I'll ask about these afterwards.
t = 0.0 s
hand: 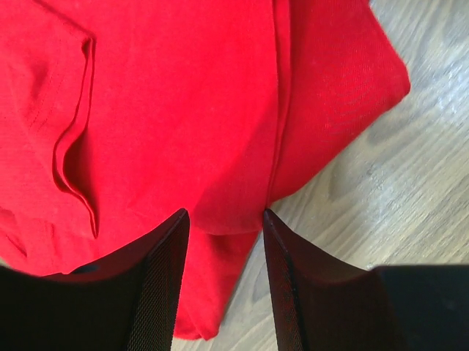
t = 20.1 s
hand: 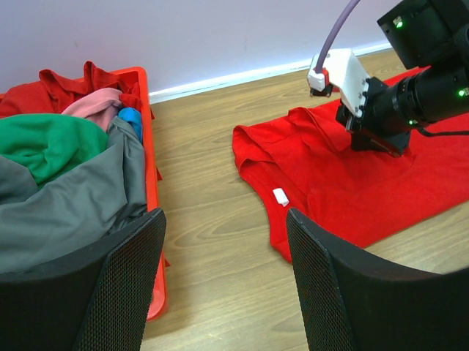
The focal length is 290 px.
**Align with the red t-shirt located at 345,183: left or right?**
Right.

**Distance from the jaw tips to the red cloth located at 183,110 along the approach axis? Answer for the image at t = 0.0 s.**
Approximately 2.2 inches.

